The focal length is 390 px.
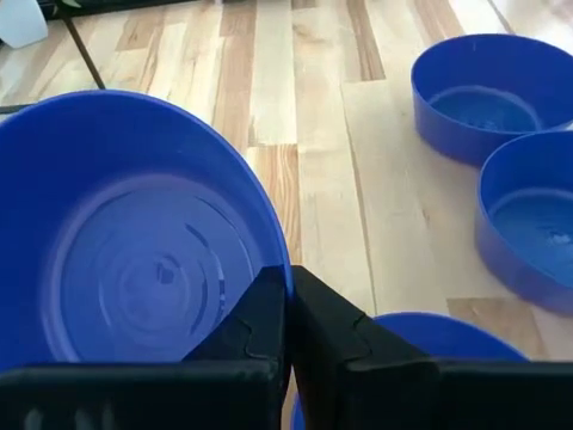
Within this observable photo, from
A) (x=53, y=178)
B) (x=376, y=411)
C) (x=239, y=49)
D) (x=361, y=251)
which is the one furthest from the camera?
(x=239, y=49)

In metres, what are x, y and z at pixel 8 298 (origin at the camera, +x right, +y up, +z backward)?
(-0.102, -0.031, -0.132)

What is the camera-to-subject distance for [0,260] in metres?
0.130

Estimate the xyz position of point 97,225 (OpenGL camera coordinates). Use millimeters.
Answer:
(-76, -4, -149)

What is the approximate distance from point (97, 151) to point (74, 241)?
4.1 cm

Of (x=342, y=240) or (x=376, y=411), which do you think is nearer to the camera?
(x=376, y=411)

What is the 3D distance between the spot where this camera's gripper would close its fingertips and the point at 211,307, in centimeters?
4.7

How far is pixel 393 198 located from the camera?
30.3 cm

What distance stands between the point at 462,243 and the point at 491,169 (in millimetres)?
53

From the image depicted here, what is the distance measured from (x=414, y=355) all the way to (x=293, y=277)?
4.0cm

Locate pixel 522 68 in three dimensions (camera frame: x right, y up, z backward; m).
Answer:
(0.193, 0.121, -0.337)

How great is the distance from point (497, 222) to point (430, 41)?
232mm

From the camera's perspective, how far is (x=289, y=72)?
408mm

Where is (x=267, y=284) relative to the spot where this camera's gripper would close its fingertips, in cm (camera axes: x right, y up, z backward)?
(-0.4, 0.4, 1.9)

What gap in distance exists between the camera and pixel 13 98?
0.424 metres

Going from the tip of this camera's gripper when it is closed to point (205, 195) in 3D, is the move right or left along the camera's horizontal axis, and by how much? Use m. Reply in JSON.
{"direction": "left", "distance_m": 0.031}

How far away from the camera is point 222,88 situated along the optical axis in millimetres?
400

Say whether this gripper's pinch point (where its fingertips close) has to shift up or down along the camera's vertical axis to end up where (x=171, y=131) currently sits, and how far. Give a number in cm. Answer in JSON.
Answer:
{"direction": "up", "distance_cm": 4.8}

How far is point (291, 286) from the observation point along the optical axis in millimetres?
91

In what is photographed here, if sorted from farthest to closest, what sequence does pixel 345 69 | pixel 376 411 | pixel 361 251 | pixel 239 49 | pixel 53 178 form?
pixel 239 49 → pixel 345 69 → pixel 361 251 → pixel 53 178 → pixel 376 411

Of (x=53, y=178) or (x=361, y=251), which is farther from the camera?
(x=361, y=251)

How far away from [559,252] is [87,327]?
0.284m

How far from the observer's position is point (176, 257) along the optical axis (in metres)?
0.147

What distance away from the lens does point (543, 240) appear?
10.75 inches

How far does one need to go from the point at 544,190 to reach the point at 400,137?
0.111m

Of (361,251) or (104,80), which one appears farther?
(104,80)

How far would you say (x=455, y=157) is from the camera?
313 mm
